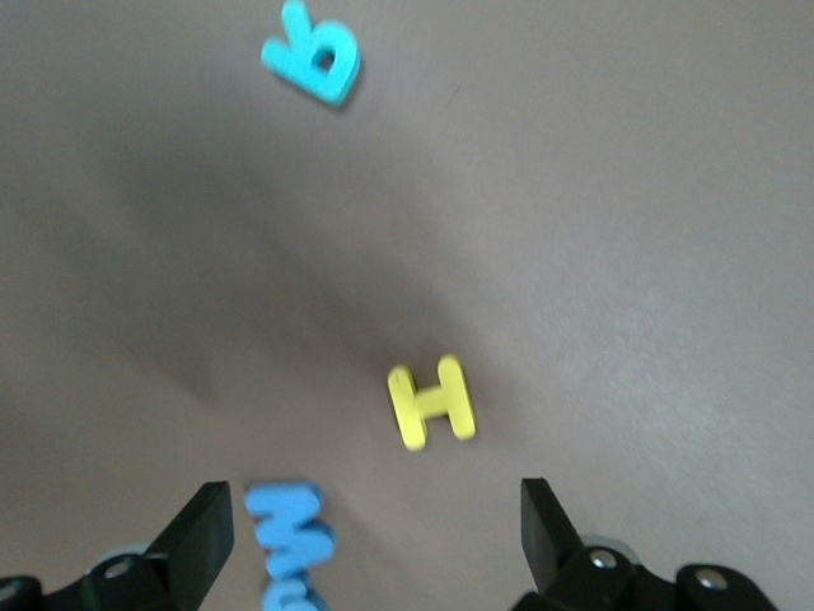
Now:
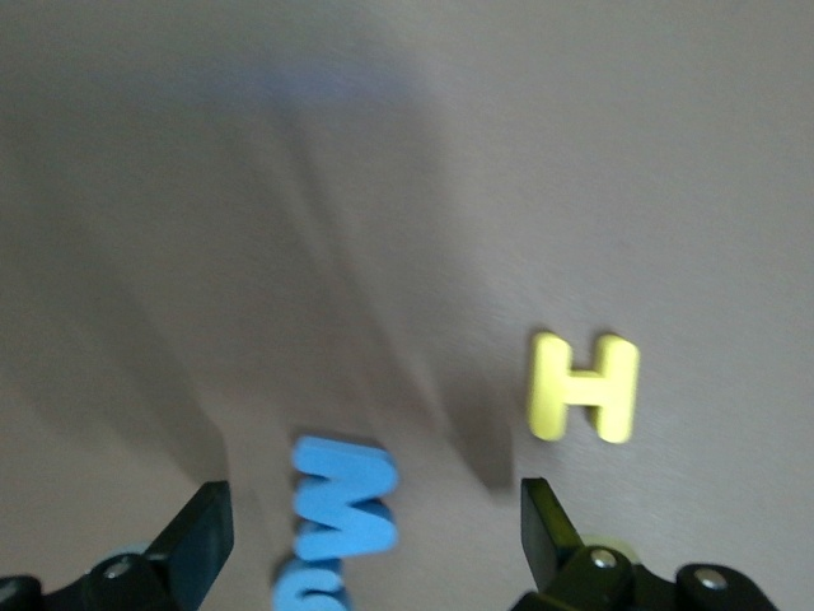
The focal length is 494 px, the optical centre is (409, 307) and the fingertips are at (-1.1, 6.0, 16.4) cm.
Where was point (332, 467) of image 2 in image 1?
[276, 504]
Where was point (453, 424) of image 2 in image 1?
[352, 452]
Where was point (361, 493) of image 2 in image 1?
[299, 520]
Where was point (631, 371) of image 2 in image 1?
[459, 375]
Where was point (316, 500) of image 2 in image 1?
[270, 531]
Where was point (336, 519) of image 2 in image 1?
[287, 543]
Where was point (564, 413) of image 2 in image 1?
[423, 424]
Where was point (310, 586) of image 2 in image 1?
[286, 594]
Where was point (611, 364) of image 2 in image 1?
[443, 375]
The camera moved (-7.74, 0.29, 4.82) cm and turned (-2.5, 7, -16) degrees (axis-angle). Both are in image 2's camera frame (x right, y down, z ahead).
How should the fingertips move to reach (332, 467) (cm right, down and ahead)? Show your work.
In image 1: (276, 504)
Lens distortion: small
With the camera's turn undone = (276, 504) rotated by (2.5, -7, 16) degrees = (163, 434)
Disparity in x = 163 - 332 = -169 px
Pixels from centre = 163 - 409 = -246 px
Depth = (focal length · move right - pixels from centre · move ahead) / disparity = (494 · (-7.74) - (-246) · 4.82) / (-169) = (-3823.56 - (-1185.72)) / (-169) = -2637.84 / (-169) = 15.6 cm
Right of the camera = (x - centre x) · depth / focal length = (332 - 409) · 15.6 / 494 = -2.4 cm
Down from the camera = (y - centre y) · depth / focal length = (467 - 307) · 15.6 / 494 = 5.1 cm
From the fingertips = (right, down, depth) - fingertips = (-2.4, 5.1, 15.6) - (-1.1, 6.0, 16.4) = (-1.3, -0.9, -0.8) cm
Between the fingers? maybe
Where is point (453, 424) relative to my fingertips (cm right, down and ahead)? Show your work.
In image 1: (352, 452)
Lens distortion: small
With the camera's turn undone = (352, 452) rotated by (2.5, -7, 16) degrees = (256, 403)
Disparity in x = 256 - 453 = -197 px
Pixels from centre = 256 - 409 = -153 px
Depth = (focal length · move right - pixels from centre · move ahead) / disparity = (494 · (-7.74) - (-153) · 4.82) / (-197) = (-3823.56 - (-737.46)) / (-197) = -3086.1 / (-197) = 15.7 cm
Right of the camera = (x - centre x) · depth / focal length = (453 - 409) · 15.7 / 494 = 1.4 cm
Down from the camera = (y - centre y) · depth / focal length = (424 - 307) · 15.7 / 494 = 3.7 cm
From the fingertips = (right, down, depth) - fingertips = (1.4, 3.7, 15.7) - (-1.1, 6.0, 16.4) = (2.5, -2.3, -0.7) cm
Between the fingers? no
